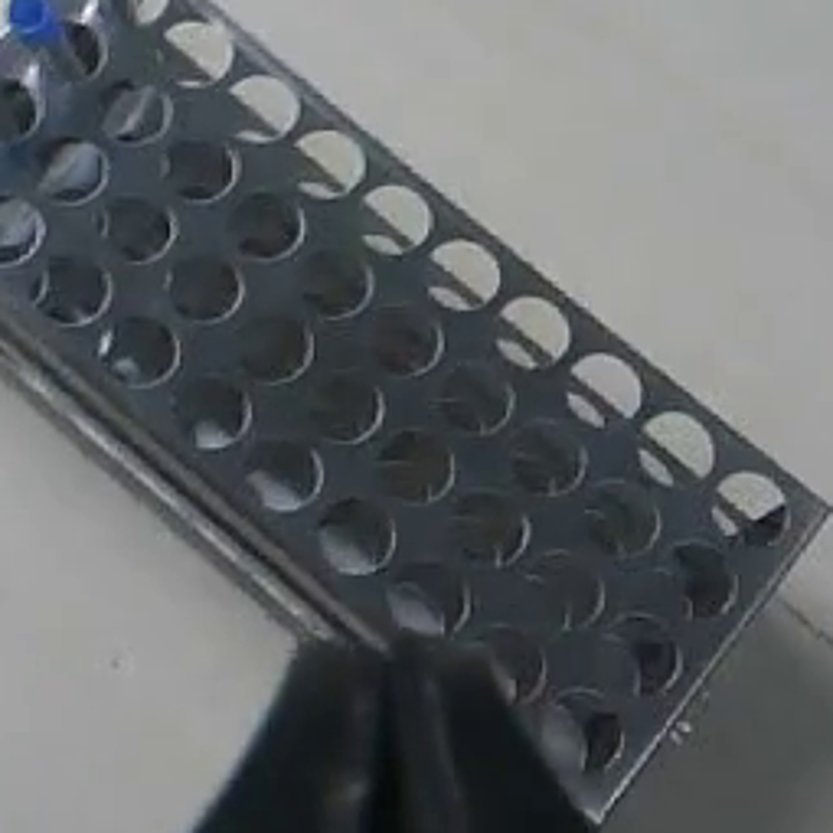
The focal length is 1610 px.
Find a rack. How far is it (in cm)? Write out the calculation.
Pixel: (341, 360)
Edges: (184, 528), (452, 202)
Span in pixels = √((452 - 184)² + (528 - 202)²) = 422 px
Physical span ≈ 12.3 cm
Distance = focal length · physical span / span in pixels = 1610 · 12.3 / 422 = 46.9 cm
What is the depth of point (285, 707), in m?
0.102
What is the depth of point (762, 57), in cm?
60.9
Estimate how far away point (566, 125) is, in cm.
58.5
